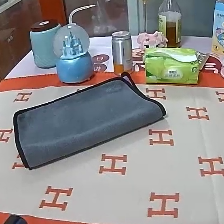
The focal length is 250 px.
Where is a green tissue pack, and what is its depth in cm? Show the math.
Pixel: (172, 64)
Edge pixels: (144, 64), (200, 66)
Size in the image = √((200 - 144)² + (66 - 64)²) = 56 px
True size ≈ 13.5 cm
Distance = focal length × true size / size in the image = 250 × 13.5 / 56 = 60.3 cm
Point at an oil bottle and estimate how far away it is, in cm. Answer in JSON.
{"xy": [170, 19], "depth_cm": 69.5}
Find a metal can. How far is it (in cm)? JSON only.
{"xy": [122, 51], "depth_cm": 61.0}
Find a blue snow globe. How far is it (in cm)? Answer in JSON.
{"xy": [72, 56], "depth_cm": 59.6}
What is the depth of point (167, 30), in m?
0.715
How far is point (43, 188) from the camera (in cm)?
40.9
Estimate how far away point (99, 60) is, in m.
0.732
